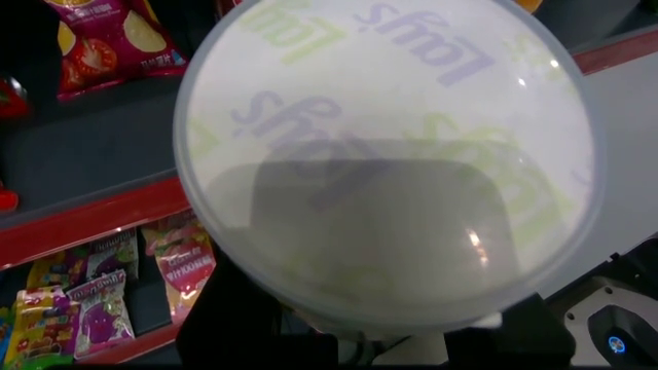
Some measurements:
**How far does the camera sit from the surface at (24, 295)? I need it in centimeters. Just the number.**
65.6

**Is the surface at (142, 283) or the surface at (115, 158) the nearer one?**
surface at (115, 158)

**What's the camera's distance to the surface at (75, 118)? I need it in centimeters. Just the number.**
40.9

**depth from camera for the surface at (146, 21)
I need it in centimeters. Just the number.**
42.4

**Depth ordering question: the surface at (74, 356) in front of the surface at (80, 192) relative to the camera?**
no

